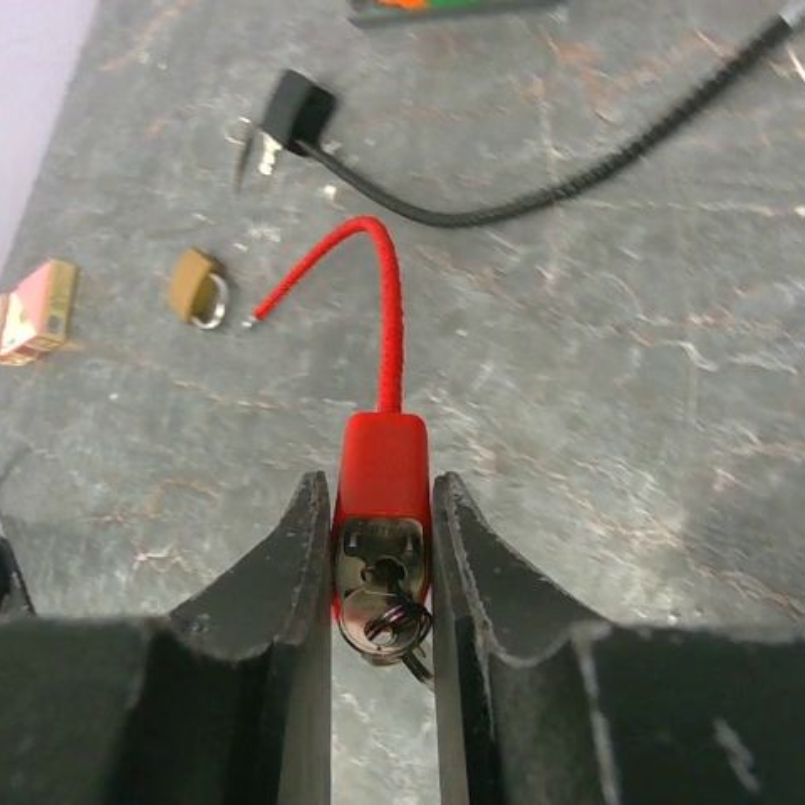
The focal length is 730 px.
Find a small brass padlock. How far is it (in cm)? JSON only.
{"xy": [198, 294], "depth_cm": 39.7}
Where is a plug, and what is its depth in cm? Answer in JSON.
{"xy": [302, 101], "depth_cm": 34.4}
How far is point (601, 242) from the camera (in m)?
0.230
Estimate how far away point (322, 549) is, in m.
0.102
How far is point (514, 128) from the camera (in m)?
0.267
